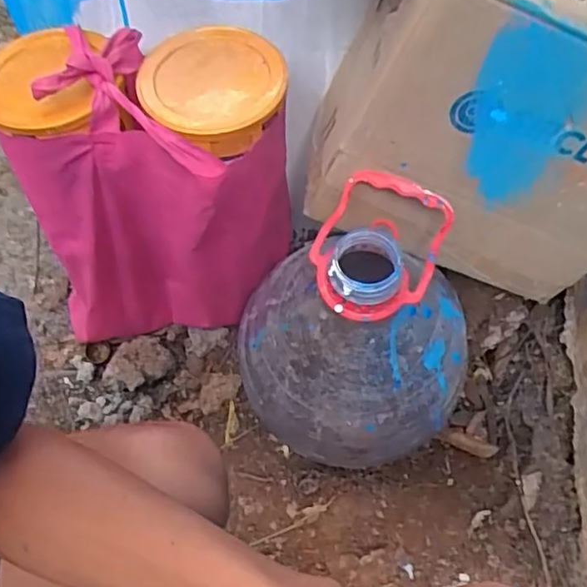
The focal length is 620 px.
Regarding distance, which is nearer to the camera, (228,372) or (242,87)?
(242,87)

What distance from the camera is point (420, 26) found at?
44.5 cm

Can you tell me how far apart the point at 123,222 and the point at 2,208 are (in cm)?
36.1

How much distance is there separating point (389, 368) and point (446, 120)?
211mm

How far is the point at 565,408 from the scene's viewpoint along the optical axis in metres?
0.728

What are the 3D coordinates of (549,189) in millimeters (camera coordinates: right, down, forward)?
(215, -87, 535)

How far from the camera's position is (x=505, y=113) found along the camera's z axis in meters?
0.486

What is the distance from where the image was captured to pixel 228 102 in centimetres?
52.3

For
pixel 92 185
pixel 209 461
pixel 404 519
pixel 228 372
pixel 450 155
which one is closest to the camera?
pixel 209 461

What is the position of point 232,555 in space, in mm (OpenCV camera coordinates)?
(-31, 132, 305)

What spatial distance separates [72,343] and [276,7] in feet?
1.534

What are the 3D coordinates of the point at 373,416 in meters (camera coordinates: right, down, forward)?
(0.074, 0.115, 0.574)

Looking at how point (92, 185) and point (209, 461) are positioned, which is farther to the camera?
point (92, 185)

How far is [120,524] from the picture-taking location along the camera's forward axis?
32.2cm

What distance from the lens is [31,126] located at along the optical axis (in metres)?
0.524

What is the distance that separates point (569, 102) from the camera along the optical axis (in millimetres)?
472

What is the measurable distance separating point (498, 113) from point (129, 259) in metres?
0.395

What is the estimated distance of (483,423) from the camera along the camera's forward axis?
0.762m

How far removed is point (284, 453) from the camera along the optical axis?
28.06 inches

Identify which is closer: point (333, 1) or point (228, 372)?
point (333, 1)

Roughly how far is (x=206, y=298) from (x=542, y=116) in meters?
0.403

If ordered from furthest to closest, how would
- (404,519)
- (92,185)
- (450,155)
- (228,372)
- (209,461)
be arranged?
(228,372) → (404,519) → (92,185) → (450,155) → (209,461)

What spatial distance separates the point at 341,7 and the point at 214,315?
14.38 inches
